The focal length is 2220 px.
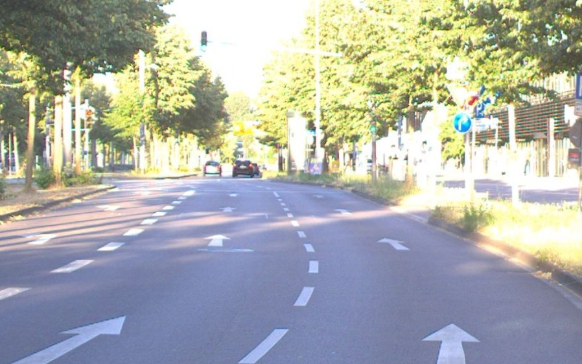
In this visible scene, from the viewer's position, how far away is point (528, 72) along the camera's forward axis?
4553cm

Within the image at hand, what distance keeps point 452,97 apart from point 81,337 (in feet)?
189

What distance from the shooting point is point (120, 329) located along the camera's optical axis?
19.0m

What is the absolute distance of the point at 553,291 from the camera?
25394mm

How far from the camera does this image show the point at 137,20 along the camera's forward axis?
64815mm

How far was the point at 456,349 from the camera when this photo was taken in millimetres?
17600

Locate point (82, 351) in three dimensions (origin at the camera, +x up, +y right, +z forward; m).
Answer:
(-1.28, -1.58, 16.96)

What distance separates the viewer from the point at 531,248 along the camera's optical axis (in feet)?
110

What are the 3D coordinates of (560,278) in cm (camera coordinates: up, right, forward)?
(-120, 341, 2796)

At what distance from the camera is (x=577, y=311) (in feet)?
72.6

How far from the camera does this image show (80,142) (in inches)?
2994

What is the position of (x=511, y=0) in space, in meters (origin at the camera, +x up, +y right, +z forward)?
(3.05, 3.74, 37.64)

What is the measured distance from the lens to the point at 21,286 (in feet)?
78.9
